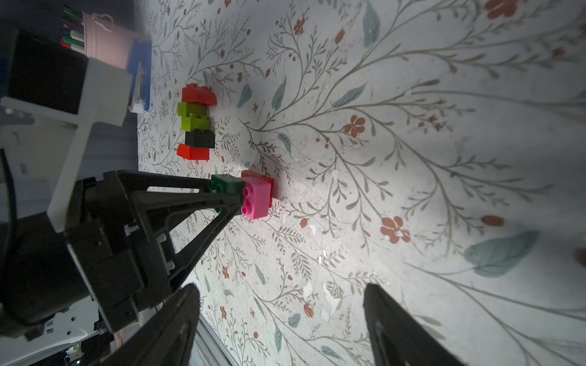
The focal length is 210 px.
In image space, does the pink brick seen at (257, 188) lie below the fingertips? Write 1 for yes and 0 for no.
0.
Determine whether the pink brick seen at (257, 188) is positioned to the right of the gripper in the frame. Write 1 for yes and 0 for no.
0
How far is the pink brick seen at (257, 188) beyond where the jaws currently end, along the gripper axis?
Around 0.105 m to go.
